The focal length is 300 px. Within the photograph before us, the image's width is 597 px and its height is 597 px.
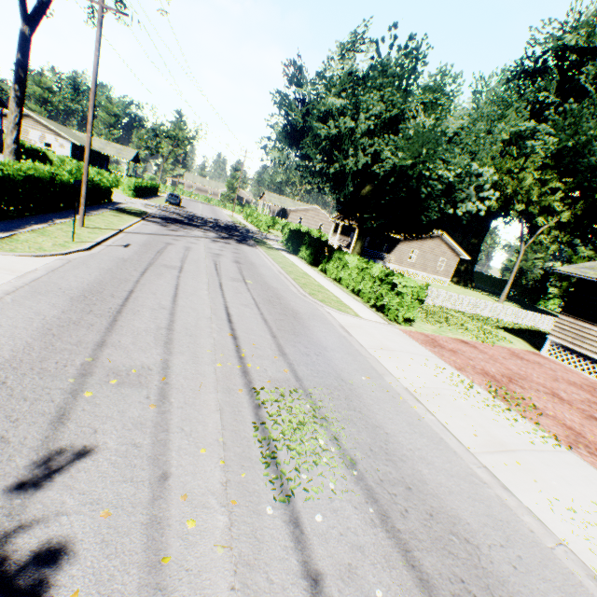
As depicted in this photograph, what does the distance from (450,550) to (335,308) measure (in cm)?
967

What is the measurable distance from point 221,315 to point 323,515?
6138 millimetres

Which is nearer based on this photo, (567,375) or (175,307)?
(175,307)

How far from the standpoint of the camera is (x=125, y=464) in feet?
11.7

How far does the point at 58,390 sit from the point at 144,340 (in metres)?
2.00

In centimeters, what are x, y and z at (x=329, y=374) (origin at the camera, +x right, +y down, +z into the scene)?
(75, 183, 719)

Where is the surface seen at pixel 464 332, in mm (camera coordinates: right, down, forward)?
(8944, 1839, 16125)

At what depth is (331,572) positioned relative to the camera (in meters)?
3.08

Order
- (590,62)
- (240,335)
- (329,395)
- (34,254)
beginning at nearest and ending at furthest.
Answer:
(329,395) → (240,335) → (34,254) → (590,62)

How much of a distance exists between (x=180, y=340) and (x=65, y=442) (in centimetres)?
325

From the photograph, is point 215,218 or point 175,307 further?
point 215,218

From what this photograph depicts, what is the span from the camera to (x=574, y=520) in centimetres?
476

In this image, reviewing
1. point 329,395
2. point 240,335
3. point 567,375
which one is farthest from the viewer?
point 567,375

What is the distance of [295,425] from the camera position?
5078 mm

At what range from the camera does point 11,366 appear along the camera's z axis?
15.0 feet

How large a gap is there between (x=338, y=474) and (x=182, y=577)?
2304mm

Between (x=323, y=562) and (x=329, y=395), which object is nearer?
(x=323, y=562)

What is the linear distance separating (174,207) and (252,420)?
41.8m

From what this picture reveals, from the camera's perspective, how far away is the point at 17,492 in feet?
9.73

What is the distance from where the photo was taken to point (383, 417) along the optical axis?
6070mm

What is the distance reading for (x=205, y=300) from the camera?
31.6 feet

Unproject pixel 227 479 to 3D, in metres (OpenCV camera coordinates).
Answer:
(-0.90, 2.28, 3.76)

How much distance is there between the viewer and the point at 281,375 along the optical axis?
6527 millimetres
